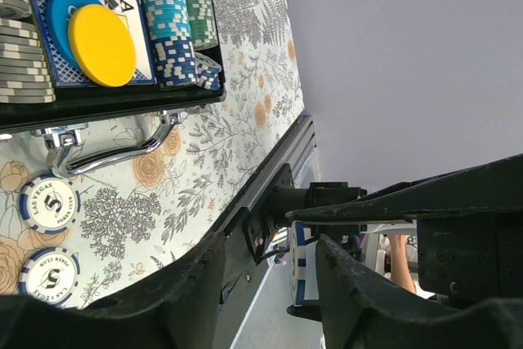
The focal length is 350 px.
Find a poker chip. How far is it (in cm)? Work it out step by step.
Pixel: (50, 270)
Endpoints: (24, 264), (78, 284)
Size in the image = sqrt((78 - 24)^2 + (284 - 264)^2) = 58 px
True size: about 3.9 cm
Distance = focal length * true size / size in the image = 350 * 3.9 / 58 = 23.5 cm
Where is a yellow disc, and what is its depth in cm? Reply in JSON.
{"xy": [100, 39], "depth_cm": 21.7}
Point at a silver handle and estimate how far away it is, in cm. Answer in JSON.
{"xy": [62, 136], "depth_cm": 20.3}
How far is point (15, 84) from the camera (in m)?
0.165
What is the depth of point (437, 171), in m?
0.765
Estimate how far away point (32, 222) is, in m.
0.214
